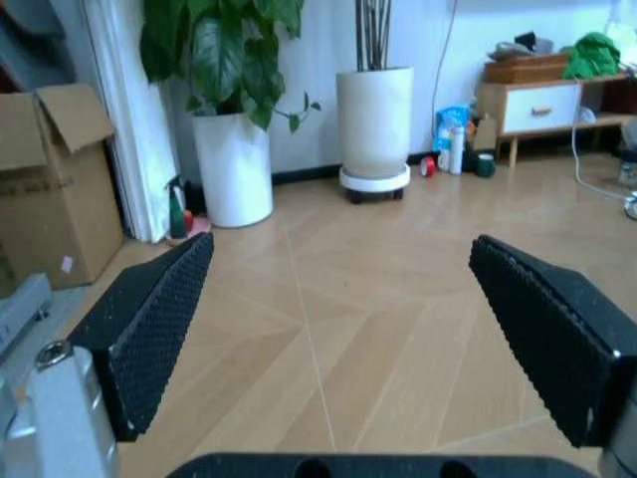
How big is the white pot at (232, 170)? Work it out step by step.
Physical span ≈ 33.2 cm
Edges: (201, 173), (269, 167)
Span in the image = √((269 − 201)² + (173 − 167)²) = 68 px
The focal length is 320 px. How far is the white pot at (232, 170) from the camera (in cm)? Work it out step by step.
Depth = focal length × physical span ÷ span in the image = 320 × 33.2 ÷ 68 = 156.2 cm
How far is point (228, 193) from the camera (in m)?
1.548
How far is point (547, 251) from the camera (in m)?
1.240
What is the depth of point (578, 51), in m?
2.074
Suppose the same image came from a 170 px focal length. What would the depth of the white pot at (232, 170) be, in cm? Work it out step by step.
Depth = focal length × physical span ÷ span in the image = 170 × 33.2 ÷ 68 = 83.0 cm
